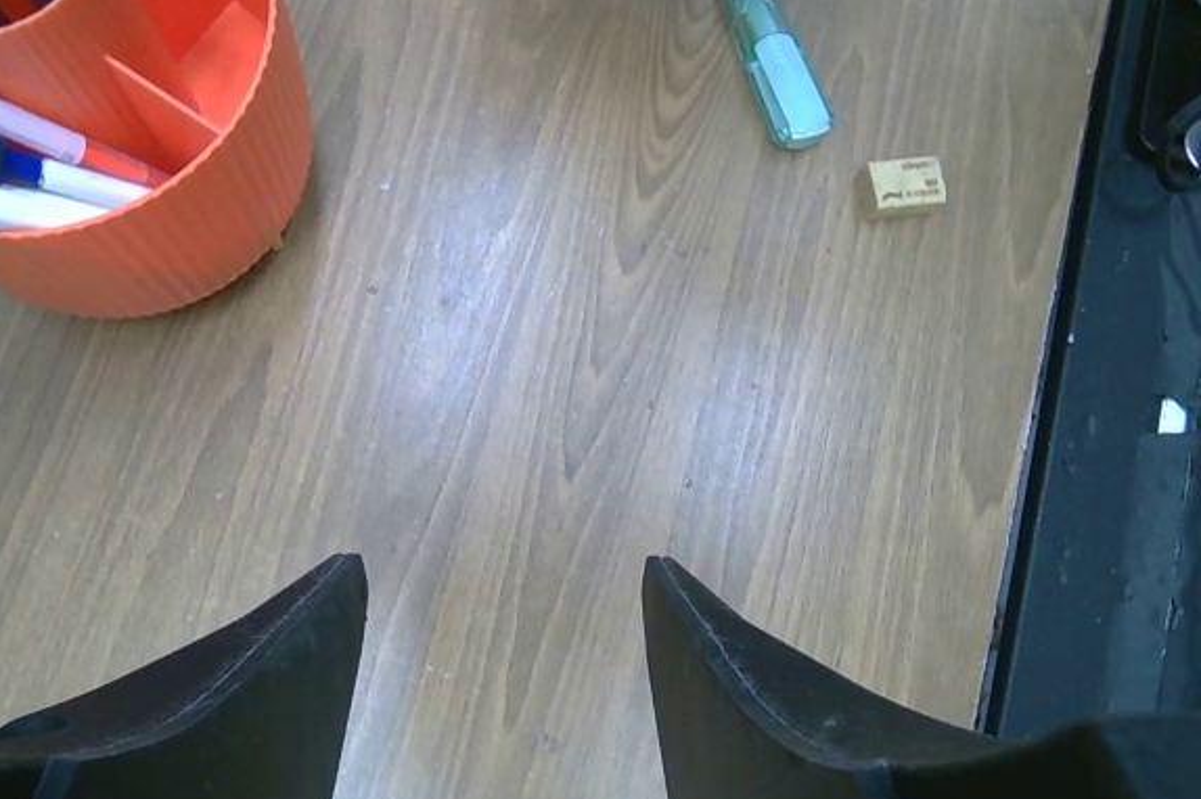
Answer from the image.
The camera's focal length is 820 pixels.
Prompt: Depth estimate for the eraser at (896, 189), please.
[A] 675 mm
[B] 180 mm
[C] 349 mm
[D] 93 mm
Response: [C]

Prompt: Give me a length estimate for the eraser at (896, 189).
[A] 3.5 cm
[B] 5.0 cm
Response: [A]

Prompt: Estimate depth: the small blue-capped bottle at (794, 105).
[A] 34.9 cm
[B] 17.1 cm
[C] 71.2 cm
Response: [A]

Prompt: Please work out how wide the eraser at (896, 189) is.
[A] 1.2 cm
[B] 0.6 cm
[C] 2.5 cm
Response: [C]

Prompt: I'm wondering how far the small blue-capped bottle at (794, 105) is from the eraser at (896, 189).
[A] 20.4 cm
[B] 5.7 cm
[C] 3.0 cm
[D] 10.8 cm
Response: [B]

